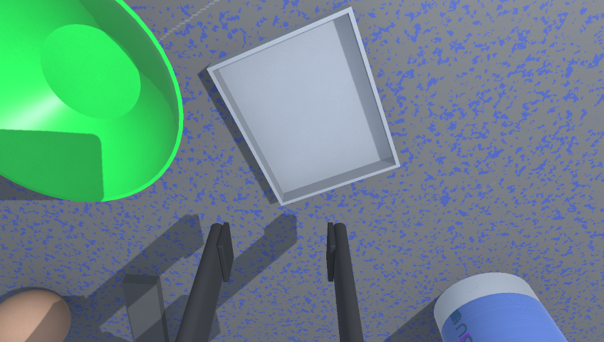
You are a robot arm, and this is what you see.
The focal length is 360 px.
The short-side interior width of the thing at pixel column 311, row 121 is 5.6 centimetres.
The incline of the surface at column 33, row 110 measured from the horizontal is 46 deg.
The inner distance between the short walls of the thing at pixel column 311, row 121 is 6.9 centimetres.
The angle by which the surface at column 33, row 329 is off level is 61 deg.
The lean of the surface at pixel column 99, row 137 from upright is 45 deg.
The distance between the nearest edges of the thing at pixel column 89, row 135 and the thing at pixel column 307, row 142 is 1.6 centimetres.
